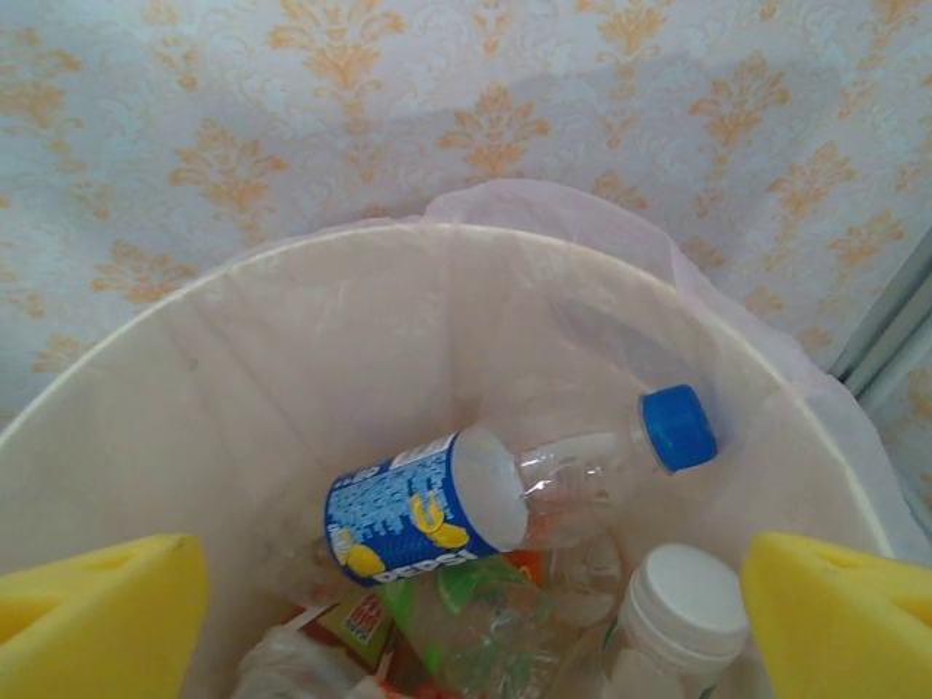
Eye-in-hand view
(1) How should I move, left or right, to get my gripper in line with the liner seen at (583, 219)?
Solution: Right.
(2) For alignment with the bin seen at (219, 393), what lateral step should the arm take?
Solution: 10.9 centimetres left.
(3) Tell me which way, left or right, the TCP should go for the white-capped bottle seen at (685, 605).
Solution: Right.
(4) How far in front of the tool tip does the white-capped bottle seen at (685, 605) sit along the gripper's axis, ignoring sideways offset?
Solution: 6.7 centimetres.
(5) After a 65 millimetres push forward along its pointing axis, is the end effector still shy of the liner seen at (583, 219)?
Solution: Yes.
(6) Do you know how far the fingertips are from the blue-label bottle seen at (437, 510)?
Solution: 14.6 centimetres.
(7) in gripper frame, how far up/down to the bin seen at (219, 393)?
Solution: 5.3 centimetres down.
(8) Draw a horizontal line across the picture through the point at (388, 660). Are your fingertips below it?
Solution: No.
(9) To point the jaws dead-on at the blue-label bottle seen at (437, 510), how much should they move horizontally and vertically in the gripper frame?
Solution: 1.5 centimetres left, 9.2 centimetres down.
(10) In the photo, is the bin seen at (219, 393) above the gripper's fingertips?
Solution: Yes.
